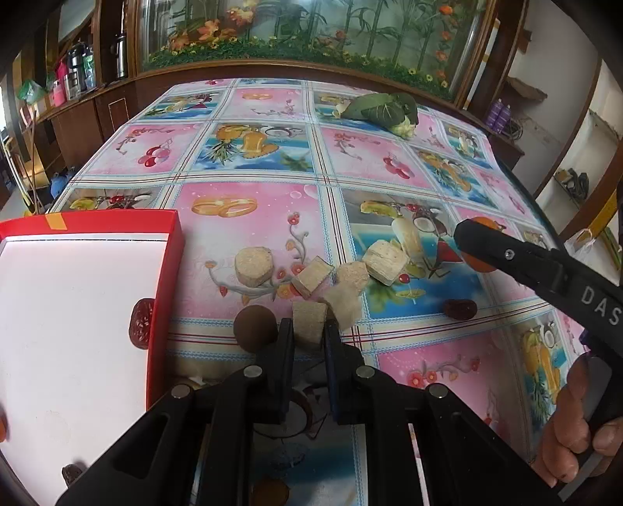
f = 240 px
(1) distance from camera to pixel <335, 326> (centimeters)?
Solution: Roughly 11.1 centimeters.
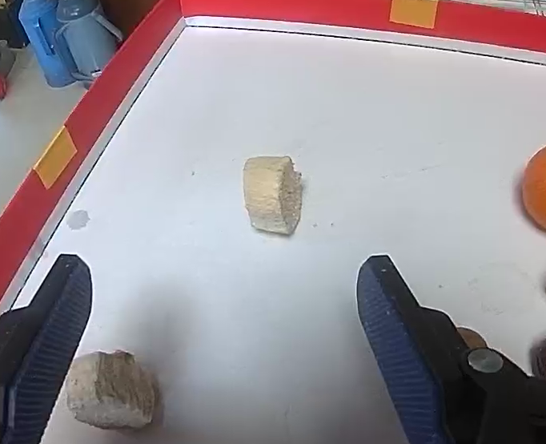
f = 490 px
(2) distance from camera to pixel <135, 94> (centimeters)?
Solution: Roughly 23.6 centimeters.
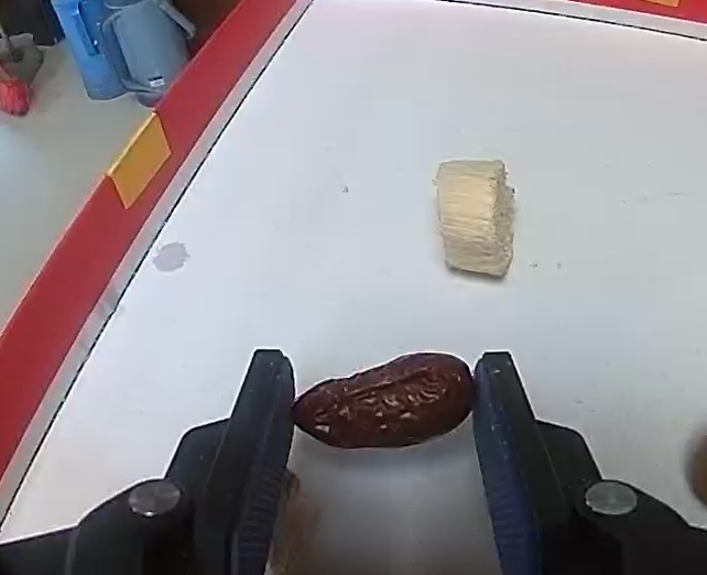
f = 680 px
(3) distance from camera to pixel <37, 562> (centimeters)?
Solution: Roughly 7.6 centimeters.
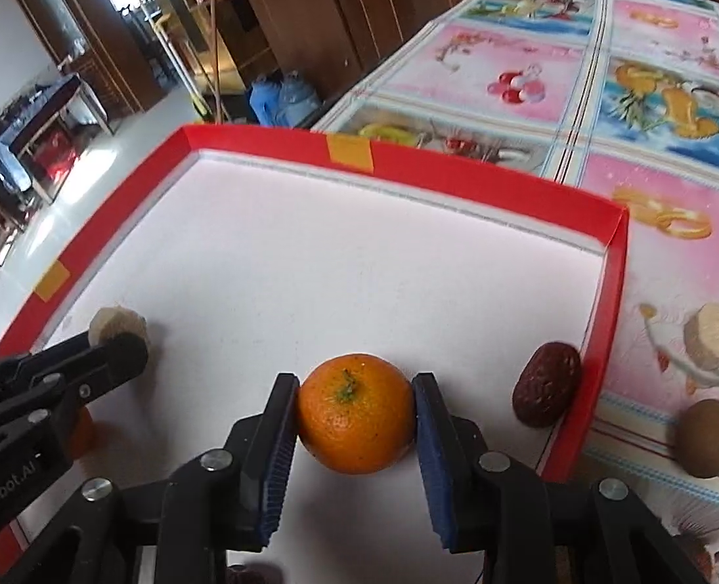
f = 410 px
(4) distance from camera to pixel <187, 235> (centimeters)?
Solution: Roughly 20.9 centimeters.
